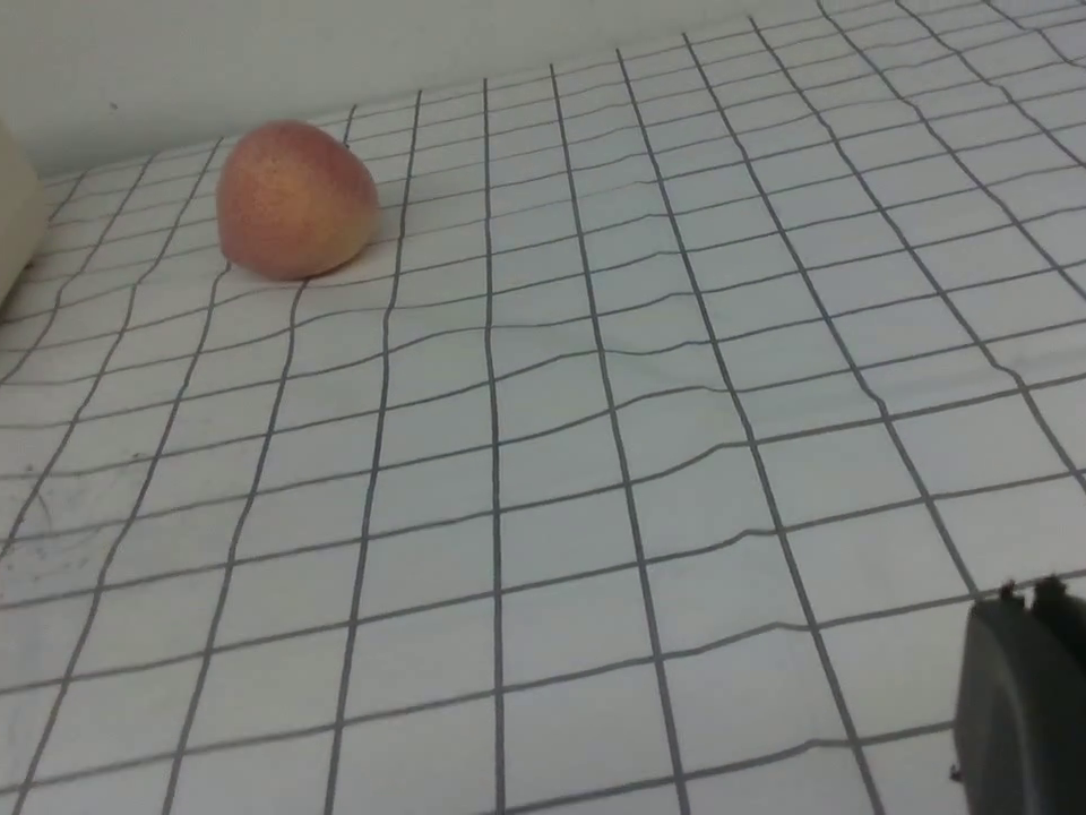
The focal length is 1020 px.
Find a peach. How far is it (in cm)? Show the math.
Position in the image: (295, 200)
Opposite edges: (216, 200), (378, 200)
Size in the image = 378 − 216 = 162 px
Actual size ≈ 7.6 cm
Distance = focal length × actual size ÷ size in the image = 1020 × 7.6 ÷ 162 = 47.9 cm
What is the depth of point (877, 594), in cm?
30.5
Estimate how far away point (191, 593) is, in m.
0.360
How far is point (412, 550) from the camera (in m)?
0.358
